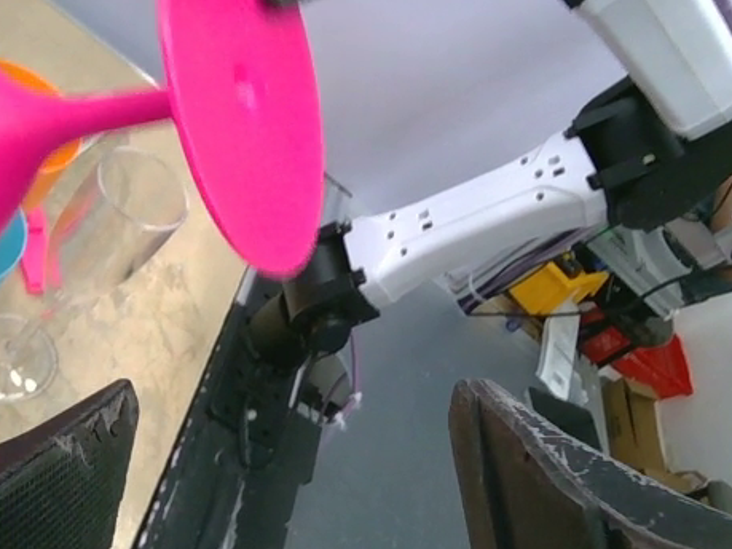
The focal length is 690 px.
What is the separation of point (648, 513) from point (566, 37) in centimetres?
68.8

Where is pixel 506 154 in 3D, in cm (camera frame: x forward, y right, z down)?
(79.5, 16.1, -13.8)

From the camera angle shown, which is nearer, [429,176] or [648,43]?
[648,43]

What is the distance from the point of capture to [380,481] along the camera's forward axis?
0.649 m

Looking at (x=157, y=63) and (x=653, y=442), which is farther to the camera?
(x=653, y=442)

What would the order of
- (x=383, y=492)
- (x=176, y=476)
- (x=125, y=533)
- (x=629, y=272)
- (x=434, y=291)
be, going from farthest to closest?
(x=629, y=272), (x=434, y=291), (x=383, y=492), (x=176, y=476), (x=125, y=533)

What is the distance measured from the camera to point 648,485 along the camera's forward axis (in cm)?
9.2

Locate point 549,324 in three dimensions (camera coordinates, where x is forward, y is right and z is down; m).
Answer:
(0.986, 0.261, 0.072)

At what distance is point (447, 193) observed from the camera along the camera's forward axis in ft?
1.782

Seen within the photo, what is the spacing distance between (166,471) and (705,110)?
448 mm

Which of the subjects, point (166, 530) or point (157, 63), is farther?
point (157, 63)

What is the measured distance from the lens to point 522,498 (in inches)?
4.38

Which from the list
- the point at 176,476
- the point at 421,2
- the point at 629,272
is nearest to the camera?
the point at 176,476

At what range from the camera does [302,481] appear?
588 millimetres

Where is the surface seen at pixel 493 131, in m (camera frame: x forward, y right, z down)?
(0.778, 0.143, -0.161)

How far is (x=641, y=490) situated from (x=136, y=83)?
740mm

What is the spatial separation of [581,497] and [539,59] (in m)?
0.690

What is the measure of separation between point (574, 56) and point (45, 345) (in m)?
0.566

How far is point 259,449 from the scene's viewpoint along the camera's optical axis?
572 millimetres

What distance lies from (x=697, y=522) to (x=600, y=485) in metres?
0.015

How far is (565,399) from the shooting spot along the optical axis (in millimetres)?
948

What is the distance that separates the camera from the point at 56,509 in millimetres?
103

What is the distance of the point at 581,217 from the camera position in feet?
1.670
